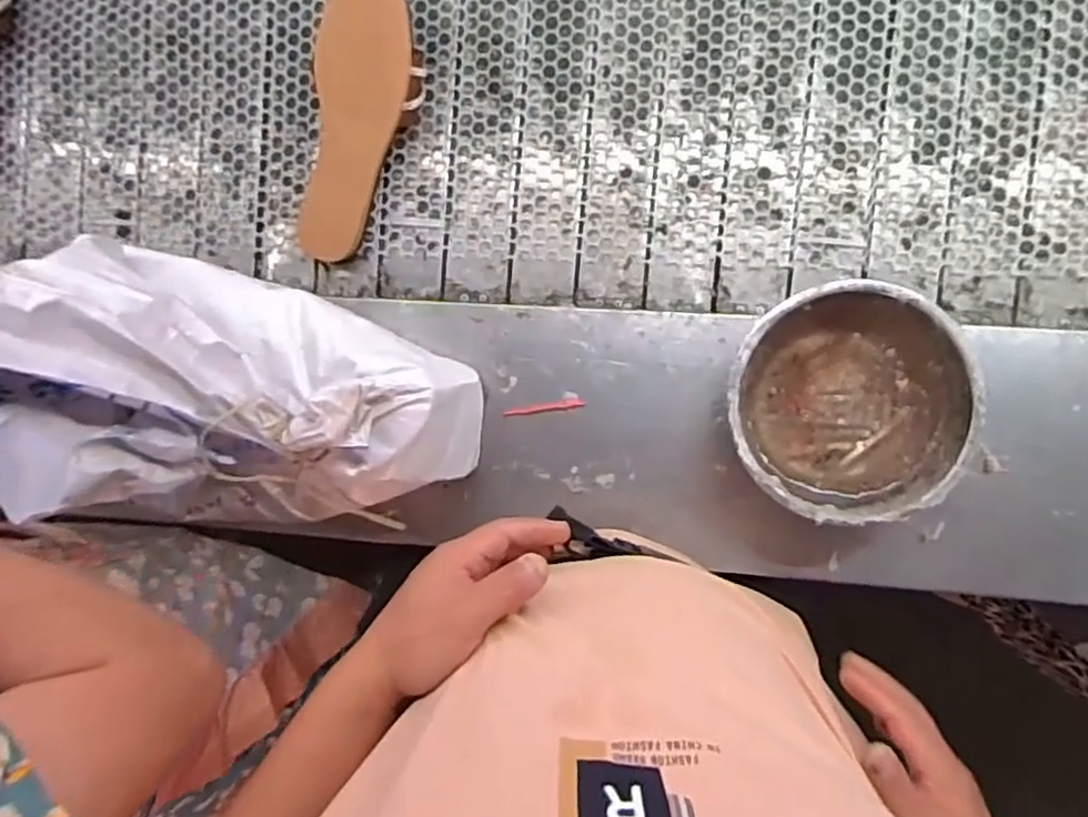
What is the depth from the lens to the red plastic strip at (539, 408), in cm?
66.8
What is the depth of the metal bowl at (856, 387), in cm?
60.7
